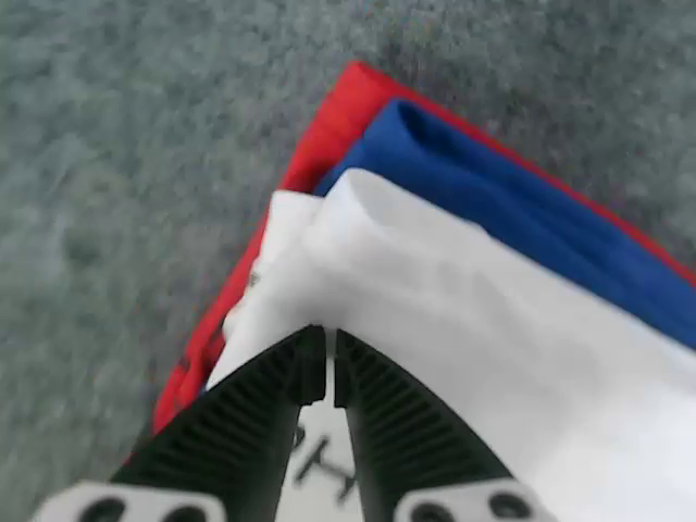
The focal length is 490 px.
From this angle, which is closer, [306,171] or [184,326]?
[306,171]

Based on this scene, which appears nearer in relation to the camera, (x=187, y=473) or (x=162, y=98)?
(x=187, y=473)

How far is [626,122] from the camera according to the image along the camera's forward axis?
163mm

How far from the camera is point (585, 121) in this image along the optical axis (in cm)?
16.1

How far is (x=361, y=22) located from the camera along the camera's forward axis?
0.145m

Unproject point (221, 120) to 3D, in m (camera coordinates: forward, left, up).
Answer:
(0.146, 0.041, 0.042)

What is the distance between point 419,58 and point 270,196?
0.062 m

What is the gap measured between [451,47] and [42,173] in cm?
12.6

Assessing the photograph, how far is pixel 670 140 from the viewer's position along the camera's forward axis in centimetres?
16.7

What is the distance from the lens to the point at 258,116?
0.483ft

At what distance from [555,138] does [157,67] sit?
12.4 centimetres

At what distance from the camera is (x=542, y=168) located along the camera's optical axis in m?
0.163

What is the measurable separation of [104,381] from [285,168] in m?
0.090

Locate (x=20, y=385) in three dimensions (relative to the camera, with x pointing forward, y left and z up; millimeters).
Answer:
(155, 107, -39)

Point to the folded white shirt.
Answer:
(468, 325)

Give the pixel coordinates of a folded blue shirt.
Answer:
[511,185]

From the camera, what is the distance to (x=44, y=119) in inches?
5.45

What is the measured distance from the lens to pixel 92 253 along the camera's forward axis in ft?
0.488

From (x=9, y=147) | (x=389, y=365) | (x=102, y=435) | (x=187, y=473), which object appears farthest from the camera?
(x=102, y=435)
